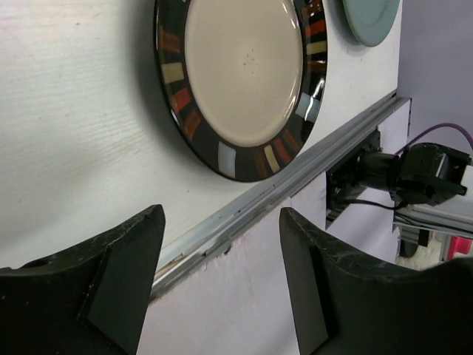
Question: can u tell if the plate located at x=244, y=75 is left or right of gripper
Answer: right

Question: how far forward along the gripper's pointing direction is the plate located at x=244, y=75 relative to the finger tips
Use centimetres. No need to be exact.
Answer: approximately 17 centimetres

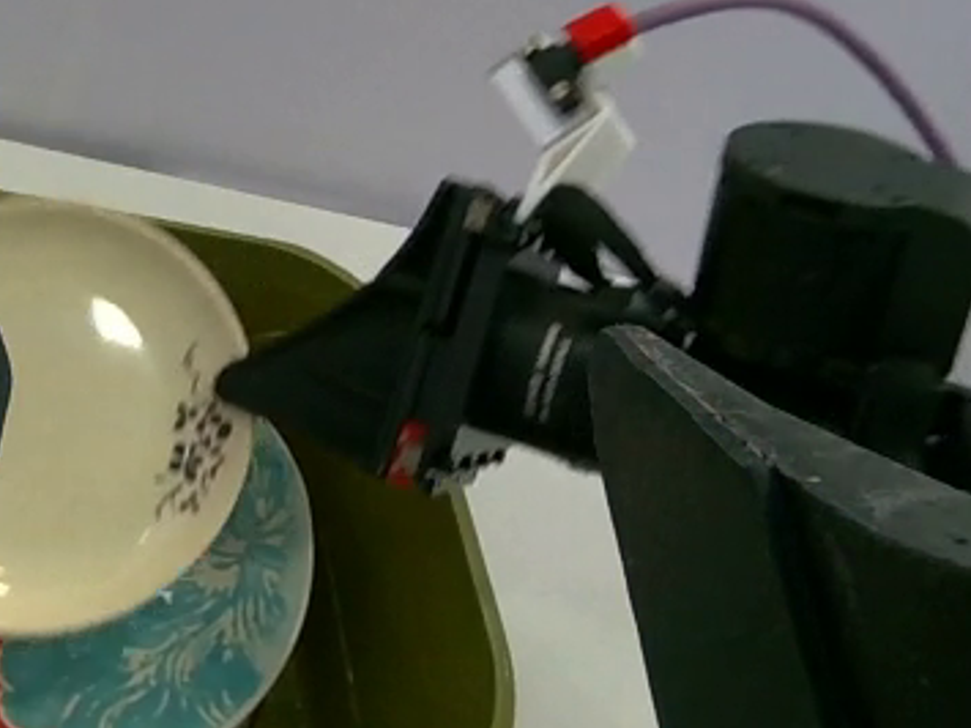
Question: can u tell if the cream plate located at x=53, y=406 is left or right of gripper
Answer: left

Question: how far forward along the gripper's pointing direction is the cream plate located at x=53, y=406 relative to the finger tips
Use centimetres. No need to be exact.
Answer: approximately 12 centimetres

